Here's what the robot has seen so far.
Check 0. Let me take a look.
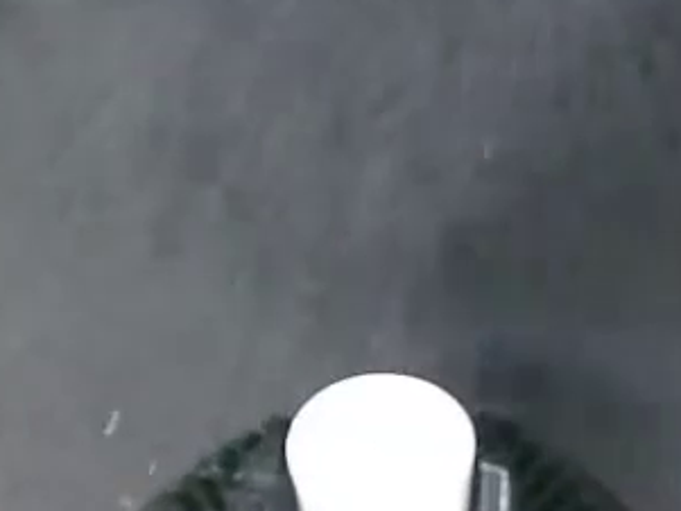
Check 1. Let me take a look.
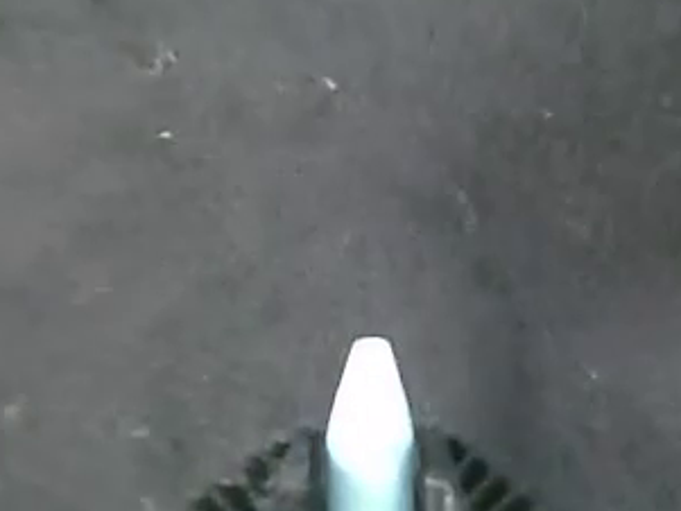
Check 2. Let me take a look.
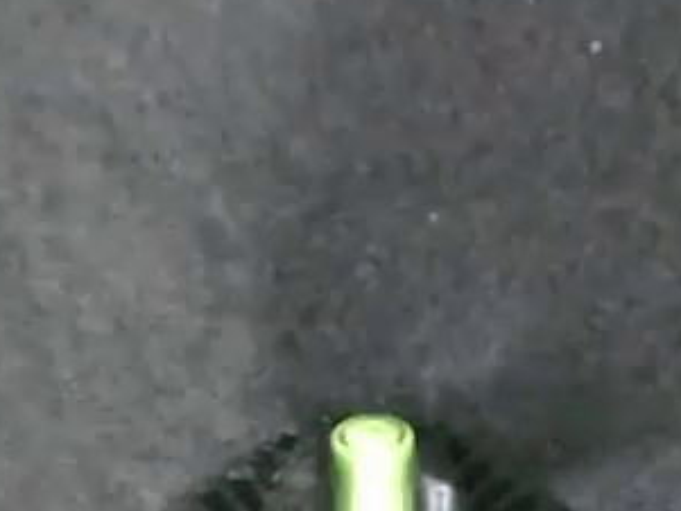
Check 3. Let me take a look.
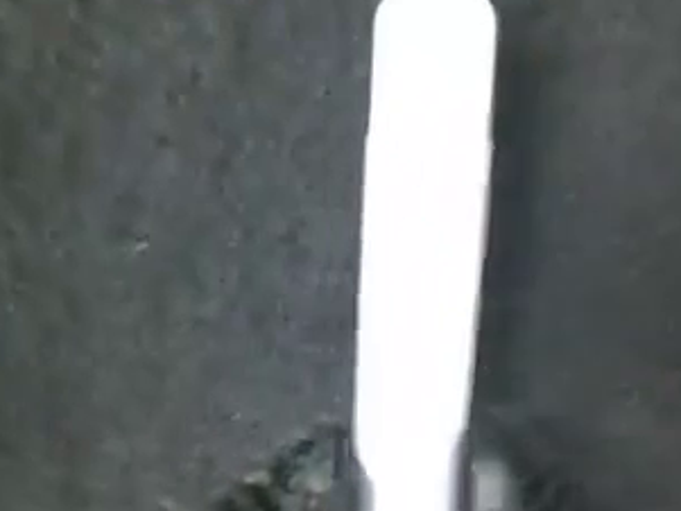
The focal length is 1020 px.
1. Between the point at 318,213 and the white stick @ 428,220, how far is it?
My estimate is 2.0 centimeters.
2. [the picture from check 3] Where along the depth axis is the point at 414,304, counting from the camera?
Approximately 11.7 centimeters.
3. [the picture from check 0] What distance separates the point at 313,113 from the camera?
11.5 centimeters or so.
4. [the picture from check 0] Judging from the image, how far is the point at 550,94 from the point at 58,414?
Estimated: 9.8 centimeters.
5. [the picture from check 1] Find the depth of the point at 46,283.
About 15.8 centimeters from the camera.
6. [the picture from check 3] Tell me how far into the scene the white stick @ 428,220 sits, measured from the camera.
The camera is 11.4 centimeters from the white stick @ 428,220.
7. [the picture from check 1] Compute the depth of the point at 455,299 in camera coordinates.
It's 14.6 centimeters away.
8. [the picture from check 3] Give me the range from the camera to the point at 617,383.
The camera is 13.3 centimeters from the point at 617,383.
